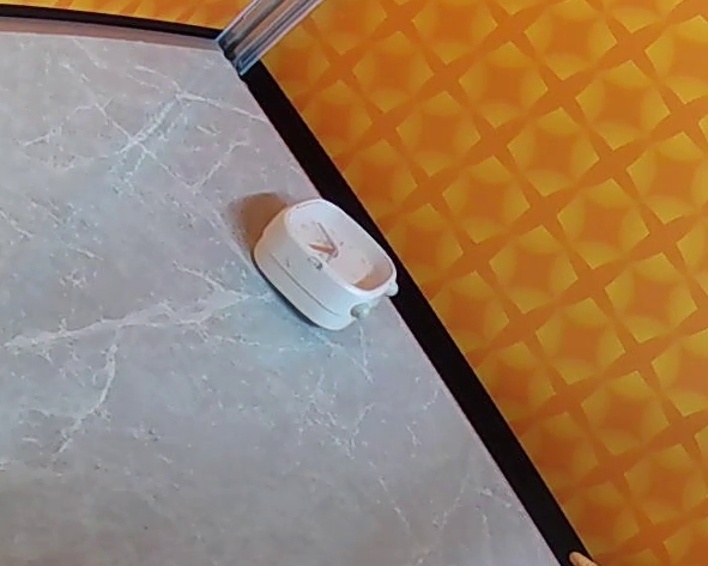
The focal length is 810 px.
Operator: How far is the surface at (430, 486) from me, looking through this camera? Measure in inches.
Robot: about 21.9in
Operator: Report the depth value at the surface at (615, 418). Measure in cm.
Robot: about 68.0cm
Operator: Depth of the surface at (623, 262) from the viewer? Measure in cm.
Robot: about 66.3cm
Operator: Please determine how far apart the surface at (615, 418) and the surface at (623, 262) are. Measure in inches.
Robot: about 5.5in
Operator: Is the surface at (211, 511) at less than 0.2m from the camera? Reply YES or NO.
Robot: NO
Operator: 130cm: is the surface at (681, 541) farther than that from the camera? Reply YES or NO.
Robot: NO
